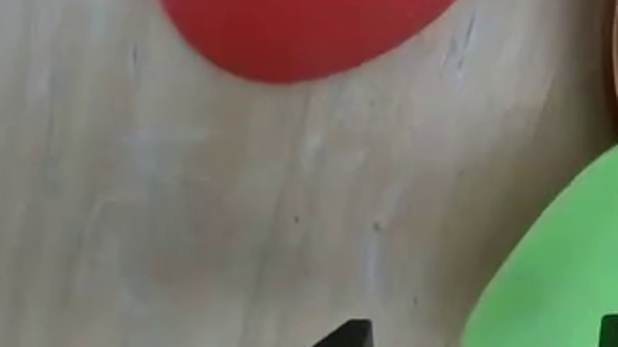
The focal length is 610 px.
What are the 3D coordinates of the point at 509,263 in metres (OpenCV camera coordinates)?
(0.042, 0.018, 0.121)

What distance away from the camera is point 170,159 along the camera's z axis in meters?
0.106

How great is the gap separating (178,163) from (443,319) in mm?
67

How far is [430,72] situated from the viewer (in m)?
0.112

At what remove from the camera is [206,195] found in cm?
11.0

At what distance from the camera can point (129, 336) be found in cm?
11.5

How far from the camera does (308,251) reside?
0.119 m

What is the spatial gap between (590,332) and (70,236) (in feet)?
0.330

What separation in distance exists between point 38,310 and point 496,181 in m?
0.087

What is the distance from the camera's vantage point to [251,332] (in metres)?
0.122

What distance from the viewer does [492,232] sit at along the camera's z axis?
0.128m

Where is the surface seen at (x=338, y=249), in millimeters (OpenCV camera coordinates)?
(6, 15, 120)

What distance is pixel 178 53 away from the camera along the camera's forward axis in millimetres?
100

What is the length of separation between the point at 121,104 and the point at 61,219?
0.021 m

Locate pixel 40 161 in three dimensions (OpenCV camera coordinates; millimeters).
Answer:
(-40, -1, 101)

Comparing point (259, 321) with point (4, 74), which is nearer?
point (4, 74)

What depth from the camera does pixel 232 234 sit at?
113 millimetres

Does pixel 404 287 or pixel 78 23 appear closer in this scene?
pixel 78 23

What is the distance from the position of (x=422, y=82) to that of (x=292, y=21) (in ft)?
0.086

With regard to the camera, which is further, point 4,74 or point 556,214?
point 556,214
